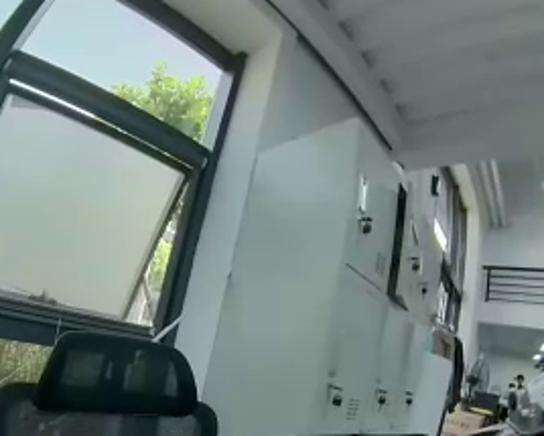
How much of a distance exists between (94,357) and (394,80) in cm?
221.3

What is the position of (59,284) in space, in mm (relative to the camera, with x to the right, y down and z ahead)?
(-814, 212, 997)

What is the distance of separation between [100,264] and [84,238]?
5.03 inches

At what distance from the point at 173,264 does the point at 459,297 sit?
5.70m

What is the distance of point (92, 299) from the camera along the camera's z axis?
3.585 ft

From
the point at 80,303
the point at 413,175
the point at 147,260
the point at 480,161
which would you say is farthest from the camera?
the point at 413,175

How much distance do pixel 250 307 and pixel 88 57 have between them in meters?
1.17

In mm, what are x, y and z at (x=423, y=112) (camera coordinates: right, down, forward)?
(1042, -771, 2176)

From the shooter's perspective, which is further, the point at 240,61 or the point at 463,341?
the point at 463,341

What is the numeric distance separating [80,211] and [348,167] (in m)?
0.96

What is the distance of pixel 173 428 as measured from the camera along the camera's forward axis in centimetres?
55.5

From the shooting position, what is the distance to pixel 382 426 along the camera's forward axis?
895 mm

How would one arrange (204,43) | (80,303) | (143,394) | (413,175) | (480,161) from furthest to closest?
(413,175) > (480,161) > (204,43) > (80,303) > (143,394)

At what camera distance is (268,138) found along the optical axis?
127.7 centimetres

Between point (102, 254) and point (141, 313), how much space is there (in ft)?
1.03

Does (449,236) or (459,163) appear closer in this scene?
(459,163)

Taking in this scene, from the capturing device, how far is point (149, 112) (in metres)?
1.29

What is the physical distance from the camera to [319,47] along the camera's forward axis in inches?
65.64

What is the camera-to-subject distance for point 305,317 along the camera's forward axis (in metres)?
0.75

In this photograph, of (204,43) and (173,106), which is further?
(204,43)

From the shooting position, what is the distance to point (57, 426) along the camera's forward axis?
1.313 ft

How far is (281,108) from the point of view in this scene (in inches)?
54.05

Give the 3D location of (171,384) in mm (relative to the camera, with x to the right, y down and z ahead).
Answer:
(-219, 359, 578)
